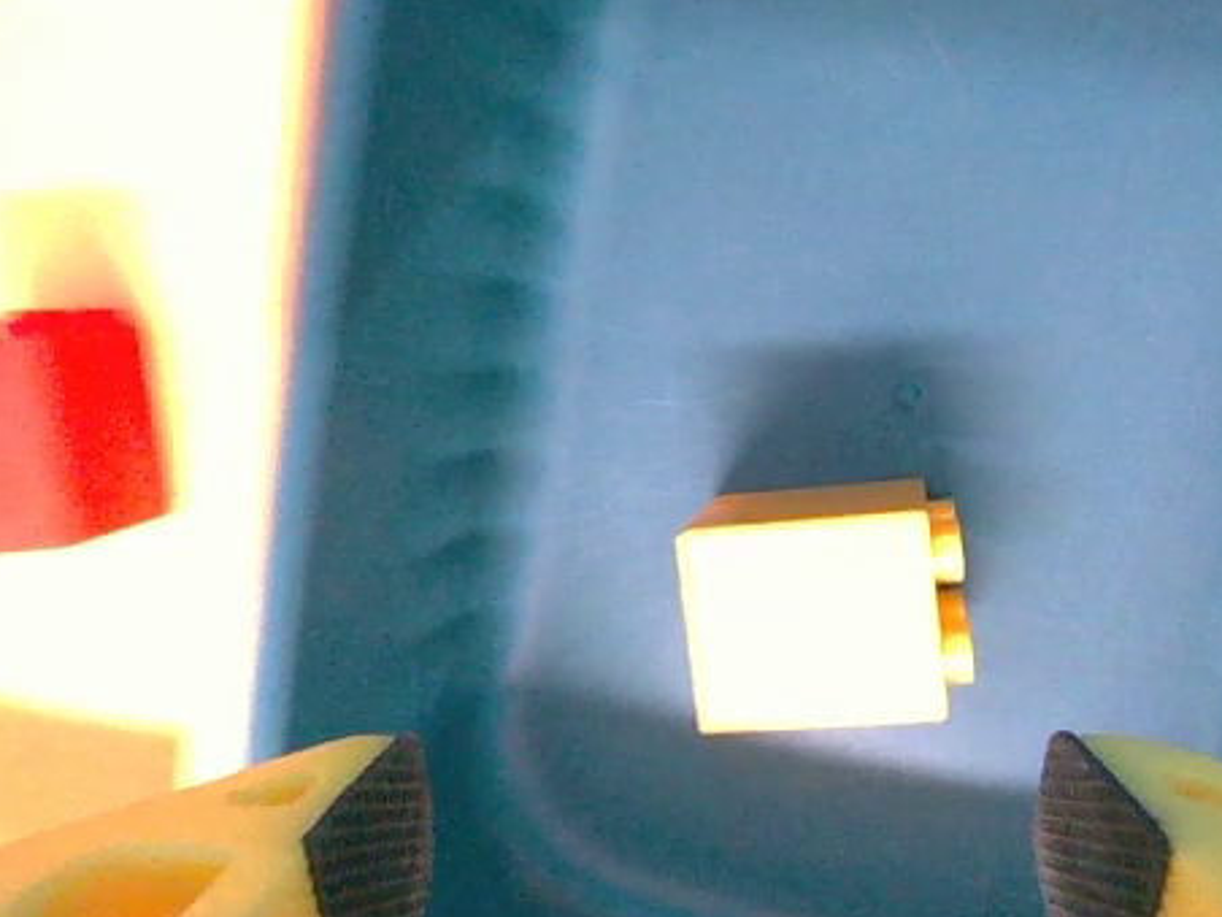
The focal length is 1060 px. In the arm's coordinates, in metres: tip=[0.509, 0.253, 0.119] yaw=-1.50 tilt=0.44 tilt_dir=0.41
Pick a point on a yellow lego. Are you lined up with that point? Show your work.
Yellow lego: at (825, 612)
Where the gripper would land: (803, 600)
Offset right in the picture ≈ 0.004 m
Offset up in the picture ≈ -0.001 m
Picture right, in the arm's axes = (cos(yaw), sin(yaw)) = (cos(-1.50), sin(-1.50)) = (0.071, -0.997)
Picture up, in the arm's axes = (-sin(yaw), cos(yaw)) = (0.997, 0.071)
Move = offset right × picture right + offset up × picture up = 0.004 × (0.071, -0.997) + (-0.001) × (0.997, 0.071) = (-0.001, -0.004) m
Goal = tip + move = (0.509, 0.253) + (-0.001, -0.004) = (0.508, 0.249) m
Distance to move = √((-0.001)² + (-0.004)²) = 0.004 m
Lined up (within 0.02 m)? 0.004 < 0.02, so yes
